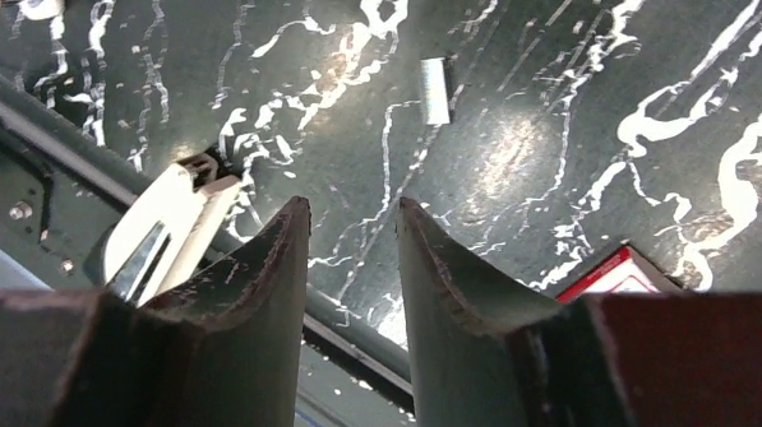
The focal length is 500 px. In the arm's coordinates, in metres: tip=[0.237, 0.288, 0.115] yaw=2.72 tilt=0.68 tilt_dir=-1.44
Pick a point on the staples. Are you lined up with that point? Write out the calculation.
Staples: at (433, 89)
Going straight down, the gripper lands at: (443, 127)
Error right in the image ≈ -0.006 m
Error up in the image ≈ 0.018 m
Image right, in the arm's axes = (cos(yaw), sin(yaw)) = (cos(2.72), sin(2.72)) = (-0.912, 0.409)
Image up, in the arm's axes = (-sin(yaw), cos(yaw)) = (-0.409, -0.912)
Move = error right × image right + error up × image up = -0.006 × (-0.912, 0.409) + 0.018 × (-0.409, -0.912) = (-0.002, -0.019) m
Goal = tip + move = (0.237, 0.288) + (-0.002, -0.019) = (0.235, 0.269) m
Distance to move = √((-0.002)² + (-0.019)²) = 0.019 m
Lined up (within 0.02 m)? 0.019 < 0.02, so yes
